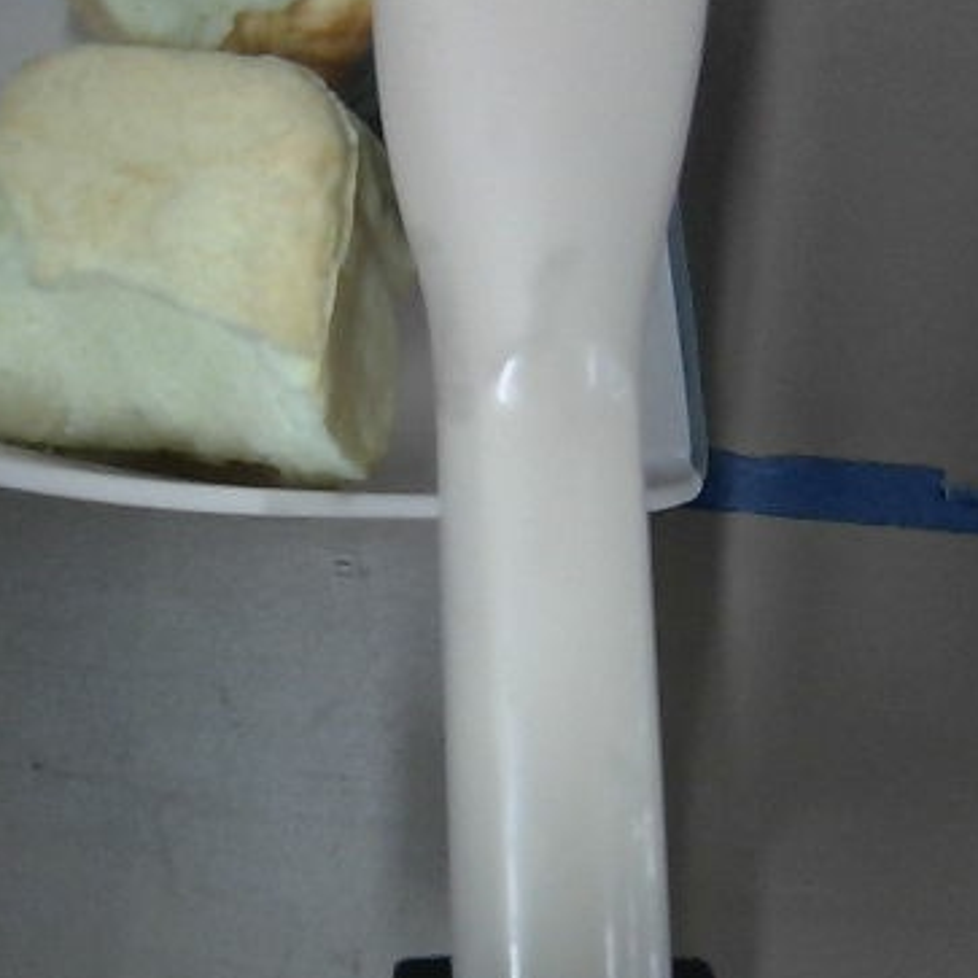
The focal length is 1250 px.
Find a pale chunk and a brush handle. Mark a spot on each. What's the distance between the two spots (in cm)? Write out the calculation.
Pale chunk: at (173, 292), depth ≈ 16.4 cm
Brush handle: at (553, 750), depth ≈ 13.7 cm
Gap across the image ≈ 7.4 cm
Depth gap = 16.4 - 13.7 = 2.7 cm
Distance = √(gap across the image² + depth gap²) = √(7.4² + 2.7²) = 7.9 cm
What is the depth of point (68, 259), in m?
0.167
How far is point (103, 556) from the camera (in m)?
0.211
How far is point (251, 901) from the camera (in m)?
0.211
